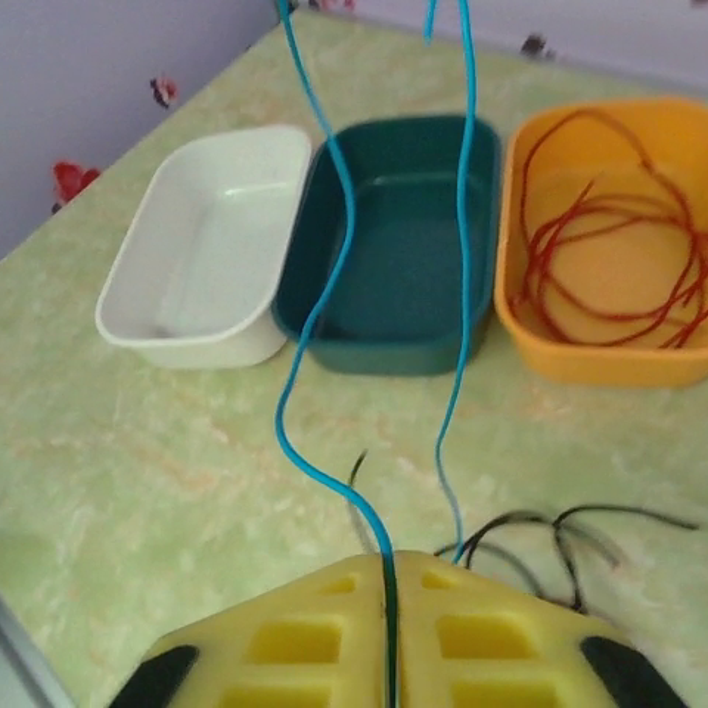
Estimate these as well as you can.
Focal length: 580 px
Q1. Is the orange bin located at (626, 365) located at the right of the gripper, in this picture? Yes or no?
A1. Yes

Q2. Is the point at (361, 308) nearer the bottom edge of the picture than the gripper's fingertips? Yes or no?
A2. No.

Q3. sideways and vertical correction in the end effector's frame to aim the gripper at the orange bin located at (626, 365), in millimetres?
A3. Move 154mm to the right and 84mm down.

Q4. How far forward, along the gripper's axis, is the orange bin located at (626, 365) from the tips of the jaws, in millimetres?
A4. The orange bin located at (626, 365) is 256mm ahead.

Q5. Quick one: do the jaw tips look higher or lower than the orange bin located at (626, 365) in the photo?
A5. In the photo, the jaw tips appear lower than the orange bin located at (626, 365).

